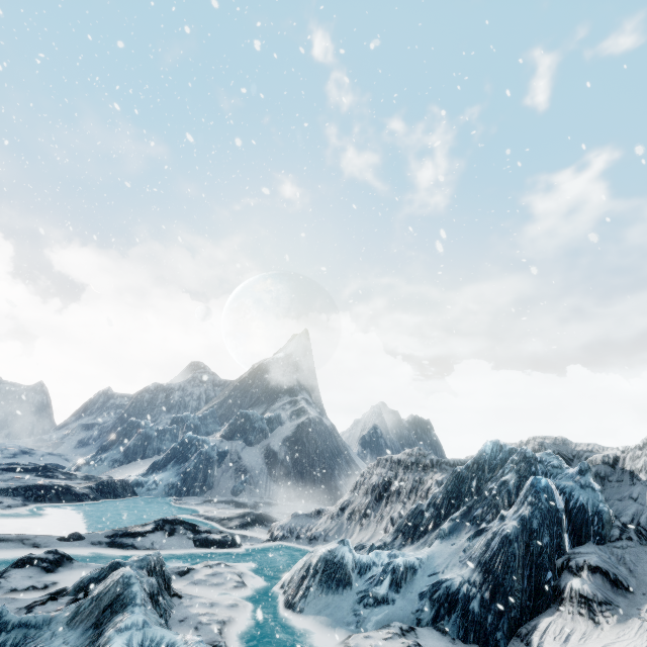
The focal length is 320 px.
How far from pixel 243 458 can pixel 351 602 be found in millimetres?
32603

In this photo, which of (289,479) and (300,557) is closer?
(300,557)

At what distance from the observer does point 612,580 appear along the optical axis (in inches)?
294

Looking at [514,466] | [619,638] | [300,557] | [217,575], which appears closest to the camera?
[619,638]

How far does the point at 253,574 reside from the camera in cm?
1079

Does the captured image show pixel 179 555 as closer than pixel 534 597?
No

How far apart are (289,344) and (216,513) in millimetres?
55694

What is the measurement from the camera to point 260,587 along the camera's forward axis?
9.90m

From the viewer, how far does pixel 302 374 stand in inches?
2520

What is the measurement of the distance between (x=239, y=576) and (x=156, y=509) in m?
18.0

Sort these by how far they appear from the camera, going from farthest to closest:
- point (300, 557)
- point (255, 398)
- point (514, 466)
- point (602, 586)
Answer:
point (255, 398) → point (300, 557) → point (514, 466) → point (602, 586)

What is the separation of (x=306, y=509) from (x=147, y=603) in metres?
27.3

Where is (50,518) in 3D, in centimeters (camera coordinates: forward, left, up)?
(1644, 1389, -989)

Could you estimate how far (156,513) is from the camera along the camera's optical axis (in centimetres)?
2242

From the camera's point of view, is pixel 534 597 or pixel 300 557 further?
pixel 300 557

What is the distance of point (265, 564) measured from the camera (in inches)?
514

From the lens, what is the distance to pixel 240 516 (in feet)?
65.0

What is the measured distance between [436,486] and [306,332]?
62675 millimetres

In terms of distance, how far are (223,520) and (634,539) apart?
19.0 meters

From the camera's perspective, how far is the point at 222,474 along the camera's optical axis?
116ft

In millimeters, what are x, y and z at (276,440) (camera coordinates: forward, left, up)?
(41938, 6094, -15137)

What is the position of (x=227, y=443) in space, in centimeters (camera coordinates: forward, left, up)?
(4053, 1197, -1501)

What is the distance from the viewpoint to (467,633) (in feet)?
24.0
